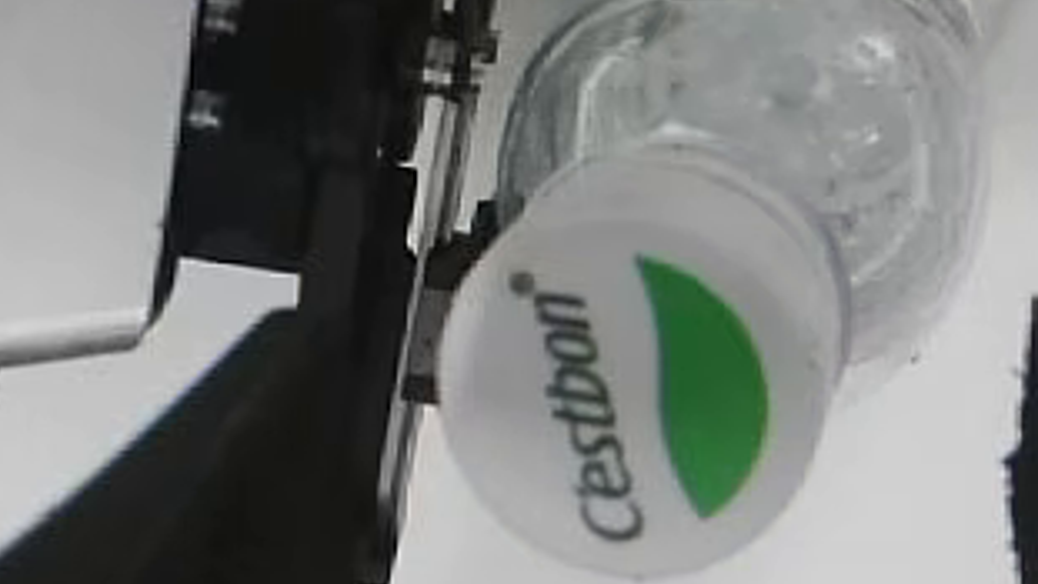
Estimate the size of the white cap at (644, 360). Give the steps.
Physical span ~ 3.4 cm
Opposite edges: (538, 546), (749, 178)
Span in the image = sqrt((749 - 538)**2 + (546 - 178)**2) = 424 px
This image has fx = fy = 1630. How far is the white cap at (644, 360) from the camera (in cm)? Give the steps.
Distance from the camera = focal length * physical span / span in the image = 1630 * 3.4 / 424 = 13.1 cm
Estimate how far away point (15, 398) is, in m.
0.34
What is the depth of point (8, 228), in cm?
14.7
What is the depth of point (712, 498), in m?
0.13
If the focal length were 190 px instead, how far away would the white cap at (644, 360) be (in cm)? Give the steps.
Distance from the camera = focal length * physical span / span in the image = 190 * 3.4 / 424 = 1.5 cm
